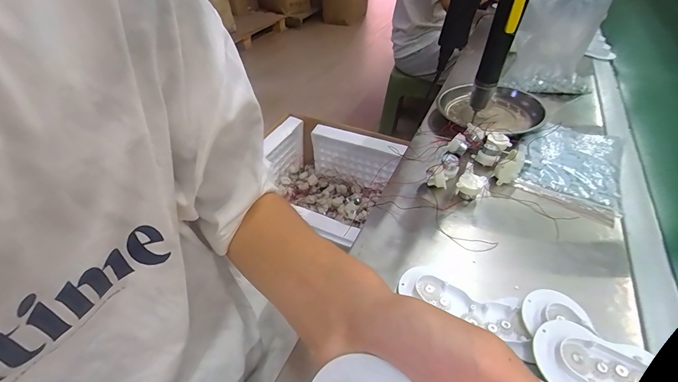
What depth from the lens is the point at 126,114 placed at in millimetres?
179

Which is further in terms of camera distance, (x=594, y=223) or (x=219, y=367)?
(x=594, y=223)

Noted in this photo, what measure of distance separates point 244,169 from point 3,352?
179 mm

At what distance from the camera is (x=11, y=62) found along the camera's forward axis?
13.7cm

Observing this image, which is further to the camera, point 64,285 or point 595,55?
point 595,55

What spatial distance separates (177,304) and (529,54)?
0.794 metres

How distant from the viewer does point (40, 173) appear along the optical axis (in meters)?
0.156

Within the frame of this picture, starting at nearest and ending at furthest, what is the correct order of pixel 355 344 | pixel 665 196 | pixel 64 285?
pixel 355 344 → pixel 64 285 → pixel 665 196

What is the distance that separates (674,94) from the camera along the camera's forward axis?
2.318 ft

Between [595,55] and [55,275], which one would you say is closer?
[55,275]

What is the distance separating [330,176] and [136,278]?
0.785 meters

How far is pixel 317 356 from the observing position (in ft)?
0.570

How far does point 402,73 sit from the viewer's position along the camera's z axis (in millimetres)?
1300

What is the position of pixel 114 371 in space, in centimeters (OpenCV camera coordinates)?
(-17.1, 13.8, 25.1)

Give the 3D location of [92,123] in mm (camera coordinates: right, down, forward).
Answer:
(-130, -36, 173)

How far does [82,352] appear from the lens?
22.6 cm

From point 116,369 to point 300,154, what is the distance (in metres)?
0.798

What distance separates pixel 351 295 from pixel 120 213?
14.6cm

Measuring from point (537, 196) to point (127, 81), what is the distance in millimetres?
480

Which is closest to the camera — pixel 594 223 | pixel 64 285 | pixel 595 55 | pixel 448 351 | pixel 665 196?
pixel 448 351

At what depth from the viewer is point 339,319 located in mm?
176

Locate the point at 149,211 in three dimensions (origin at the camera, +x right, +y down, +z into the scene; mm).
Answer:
(-122, 13, 212)

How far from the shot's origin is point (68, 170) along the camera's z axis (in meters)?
0.168
